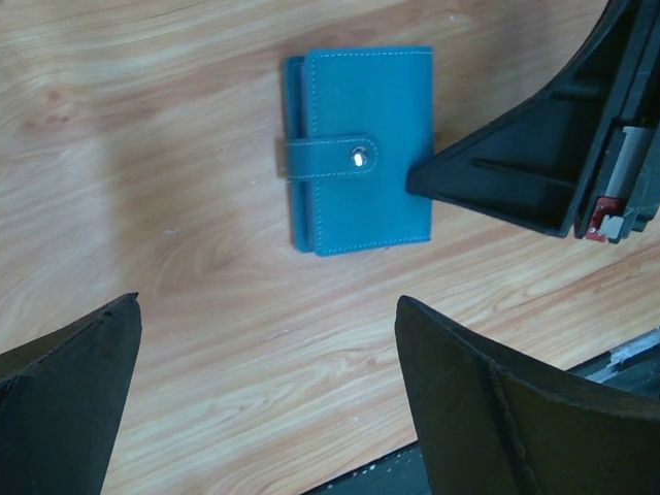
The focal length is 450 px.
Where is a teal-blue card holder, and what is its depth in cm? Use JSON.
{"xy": [358, 90], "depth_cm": 22.1}
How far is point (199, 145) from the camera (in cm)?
23.0
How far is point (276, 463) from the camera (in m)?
0.288
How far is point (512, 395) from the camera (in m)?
0.078
